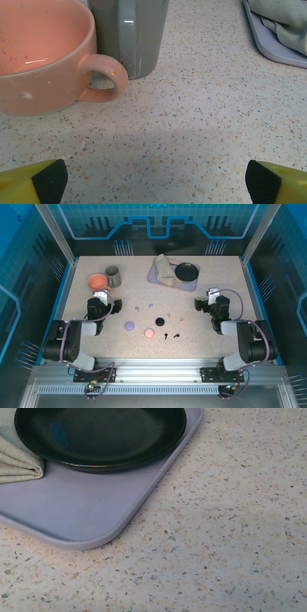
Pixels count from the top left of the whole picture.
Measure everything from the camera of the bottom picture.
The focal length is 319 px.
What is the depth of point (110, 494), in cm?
24.3
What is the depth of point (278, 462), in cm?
28.2
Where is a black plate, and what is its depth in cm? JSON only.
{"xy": [100, 420], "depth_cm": 29.0}
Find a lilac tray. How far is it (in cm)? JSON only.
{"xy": [74, 508], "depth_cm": 23.4}
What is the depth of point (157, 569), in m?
0.206
